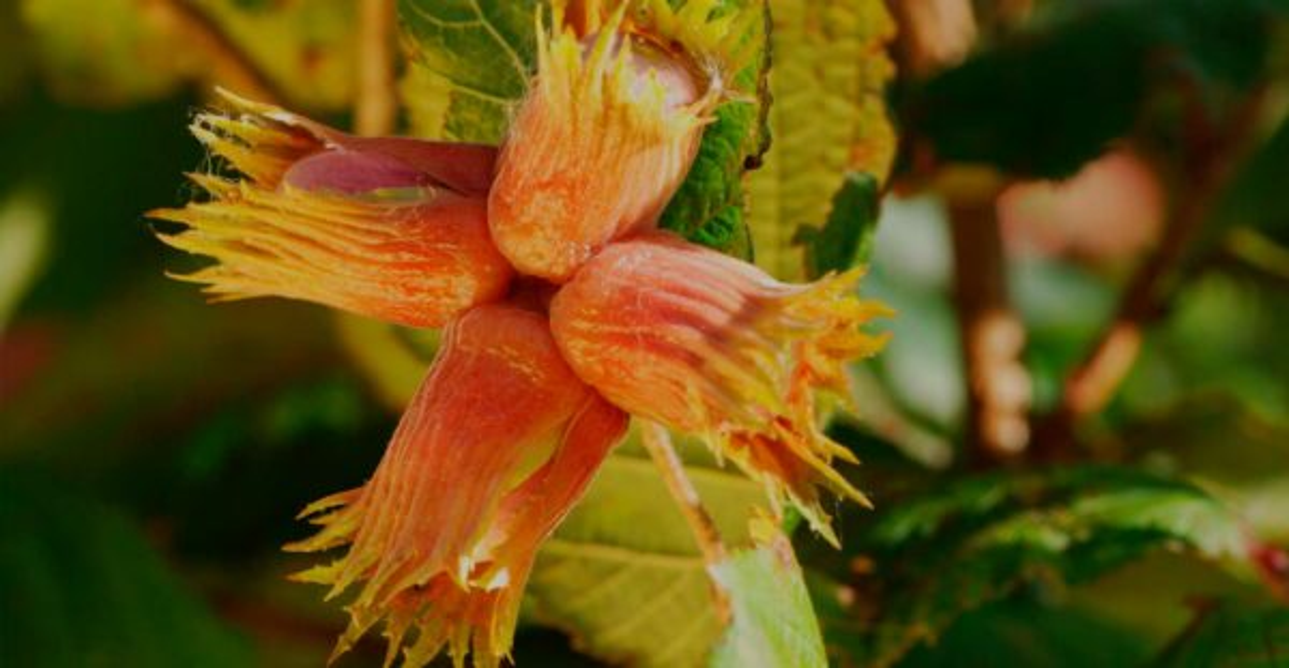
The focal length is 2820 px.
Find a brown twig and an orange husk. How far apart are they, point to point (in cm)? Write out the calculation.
Brown twig: pixel (1152, 273), depth ≈ 45.5 cm
Orange husk: pixel (338, 218), depth ≈ 28.9 cm
Gap across the image ≈ 11.4 cm
Depth gap = 45.5 − 28.9 = 16.6 cm
Distance = √(gap across the image² + depth gap²) = √(11.4² + 16.6²) = 20.1 cm
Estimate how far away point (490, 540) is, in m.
0.289
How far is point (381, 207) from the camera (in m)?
0.291
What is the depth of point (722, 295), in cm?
28.3
